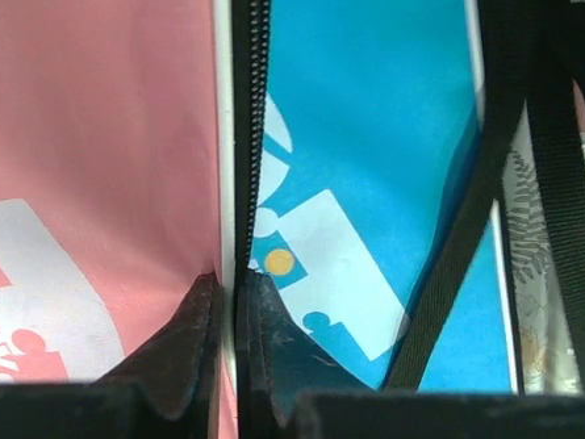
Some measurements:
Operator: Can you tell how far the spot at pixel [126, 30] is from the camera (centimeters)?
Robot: About 16 centimeters from the camera.
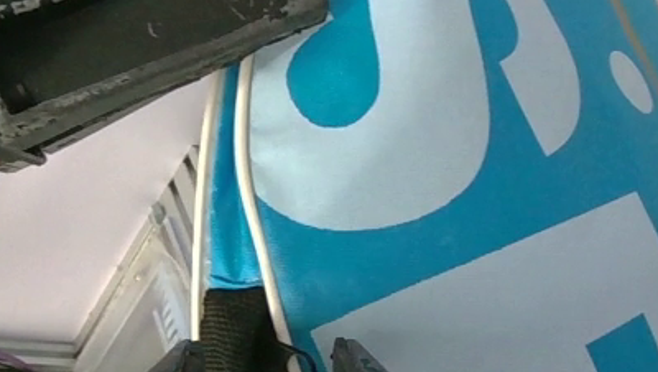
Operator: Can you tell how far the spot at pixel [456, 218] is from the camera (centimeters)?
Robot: About 16 centimeters from the camera.
